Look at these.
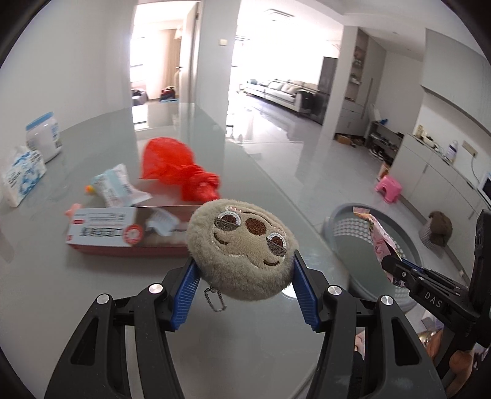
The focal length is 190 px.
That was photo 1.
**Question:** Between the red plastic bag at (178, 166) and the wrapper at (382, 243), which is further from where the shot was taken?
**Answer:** red plastic bag

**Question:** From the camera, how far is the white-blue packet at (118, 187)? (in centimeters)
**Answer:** 23.9

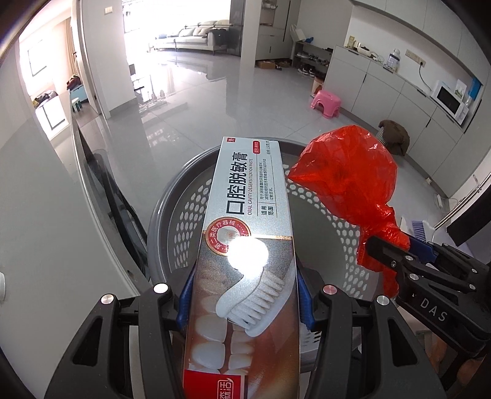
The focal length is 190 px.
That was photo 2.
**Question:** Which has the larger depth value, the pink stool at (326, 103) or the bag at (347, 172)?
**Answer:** pink stool

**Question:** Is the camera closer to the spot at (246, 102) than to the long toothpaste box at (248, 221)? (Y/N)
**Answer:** N.

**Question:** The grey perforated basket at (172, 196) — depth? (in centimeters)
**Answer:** 17.8

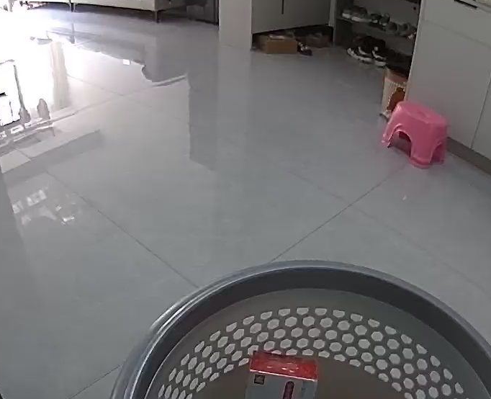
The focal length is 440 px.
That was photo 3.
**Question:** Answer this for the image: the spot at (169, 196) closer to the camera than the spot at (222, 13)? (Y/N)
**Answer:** Y.

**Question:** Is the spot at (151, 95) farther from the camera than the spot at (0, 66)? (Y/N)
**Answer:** N.

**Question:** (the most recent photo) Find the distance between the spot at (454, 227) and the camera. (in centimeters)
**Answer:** 169.7

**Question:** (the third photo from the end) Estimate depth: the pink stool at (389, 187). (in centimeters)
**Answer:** 174.1

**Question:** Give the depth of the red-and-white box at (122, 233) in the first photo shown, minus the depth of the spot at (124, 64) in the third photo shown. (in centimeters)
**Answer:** -287.8

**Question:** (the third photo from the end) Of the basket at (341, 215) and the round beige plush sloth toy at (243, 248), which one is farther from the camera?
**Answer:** basket

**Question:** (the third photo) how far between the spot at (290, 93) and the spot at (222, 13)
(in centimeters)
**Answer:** 126.6

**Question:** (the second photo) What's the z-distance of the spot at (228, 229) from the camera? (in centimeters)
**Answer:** 10.4

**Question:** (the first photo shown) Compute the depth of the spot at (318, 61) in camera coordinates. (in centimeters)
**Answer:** 337.8

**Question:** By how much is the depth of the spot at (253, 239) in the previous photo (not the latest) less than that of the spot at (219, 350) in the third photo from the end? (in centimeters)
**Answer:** 3.8

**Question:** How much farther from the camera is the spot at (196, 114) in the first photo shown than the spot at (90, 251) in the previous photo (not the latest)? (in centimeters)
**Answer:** 58.0

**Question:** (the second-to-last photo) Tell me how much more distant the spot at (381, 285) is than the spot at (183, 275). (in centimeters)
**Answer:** 5.7

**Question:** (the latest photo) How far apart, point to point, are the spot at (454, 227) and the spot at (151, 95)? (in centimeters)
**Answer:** 179.2

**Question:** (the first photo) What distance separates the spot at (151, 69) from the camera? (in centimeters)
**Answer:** 400.1

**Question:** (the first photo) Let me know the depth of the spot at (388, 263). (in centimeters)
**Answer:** 16.9

